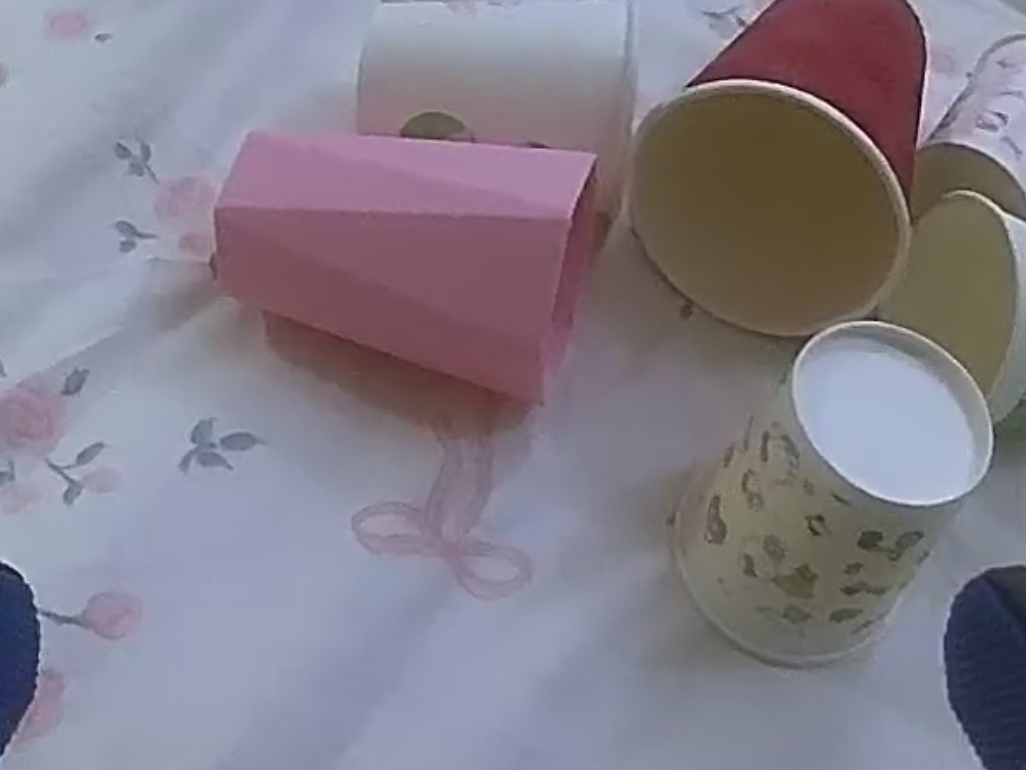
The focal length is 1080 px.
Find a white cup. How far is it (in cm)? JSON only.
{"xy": [499, 67], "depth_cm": 30.9}
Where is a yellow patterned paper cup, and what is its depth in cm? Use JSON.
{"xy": [831, 507], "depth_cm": 22.8}
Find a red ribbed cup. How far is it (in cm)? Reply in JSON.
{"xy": [787, 175], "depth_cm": 29.4}
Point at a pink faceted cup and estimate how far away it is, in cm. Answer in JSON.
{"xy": [405, 261], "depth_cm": 27.1}
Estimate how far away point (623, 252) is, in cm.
34.3
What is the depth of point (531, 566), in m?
0.27
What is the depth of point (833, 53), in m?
0.31
